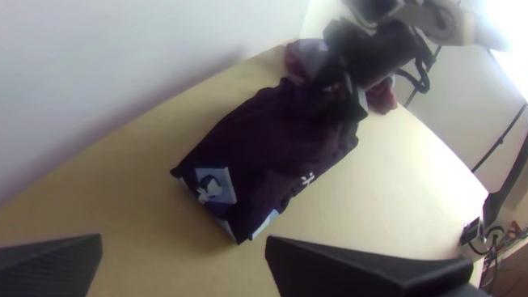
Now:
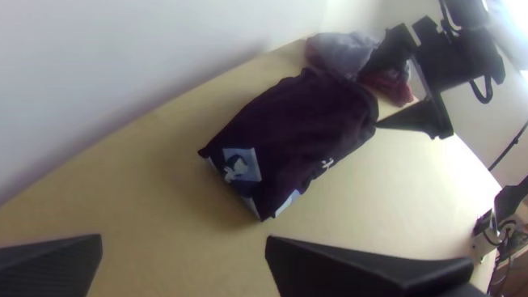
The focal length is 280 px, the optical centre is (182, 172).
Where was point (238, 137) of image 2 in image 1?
[211, 155]
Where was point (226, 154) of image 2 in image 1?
[199, 174]
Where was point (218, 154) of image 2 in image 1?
[191, 175]
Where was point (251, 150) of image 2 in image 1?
[224, 169]
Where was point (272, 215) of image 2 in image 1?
[249, 238]
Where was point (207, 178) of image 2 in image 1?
[180, 199]
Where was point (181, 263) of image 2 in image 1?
[155, 289]
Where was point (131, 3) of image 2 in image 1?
[101, 14]
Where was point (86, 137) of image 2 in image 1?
[59, 154]
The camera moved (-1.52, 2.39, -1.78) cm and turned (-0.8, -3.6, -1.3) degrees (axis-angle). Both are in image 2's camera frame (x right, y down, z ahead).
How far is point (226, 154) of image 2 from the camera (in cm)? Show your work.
In image 1: (199, 174)
Lens distortion: small
With the camera's turn undone = (199, 174) rotated by (0.8, 3.6, 1.3) degrees = (217, 171)
Shift in y = 171 − 154 = 17 px
Pixels from centre = 171 − 172 = -1 px
Depth = (focal length × move down − pixels from centre × move ahead) ÷ shift = (280 × 2.39 − (-1) × (-1.78)) ÷ 17 = (669.2 − 1.78) ÷ 17 = 667.42 ÷ 17 = 39.3 cm
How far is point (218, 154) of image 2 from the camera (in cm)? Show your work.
In image 1: (191, 175)
Lens distortion: small
With the camera's turn undone = (191, 175) rotated by (0.8, 3.6, 1.3) degrees = (209, 171)
Shift in y = 171 − 154 = 17 px
Pixels from centre = 171 − 172 = -1 px
Depth = (focal length × move down − pixels from centre × move ahead) ÷ shift = (280 × 2.39 − (-1) × (-1.78)) ÷ 17 = (669.2 − 1.78) ÷ 17 = 667.42 ÷ 17 = 39.3 cm
